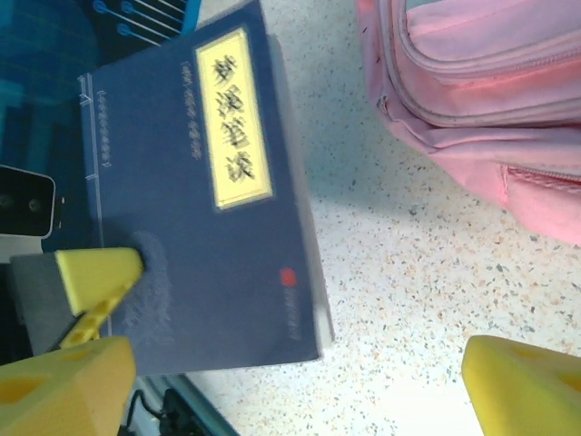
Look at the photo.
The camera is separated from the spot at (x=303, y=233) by 16.0 cm.
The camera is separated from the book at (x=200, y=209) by 18.2 cm.
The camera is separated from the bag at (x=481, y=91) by 18.7 cm.
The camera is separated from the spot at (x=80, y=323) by 17.7 cm.
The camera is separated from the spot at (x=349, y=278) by 31.0 cm.
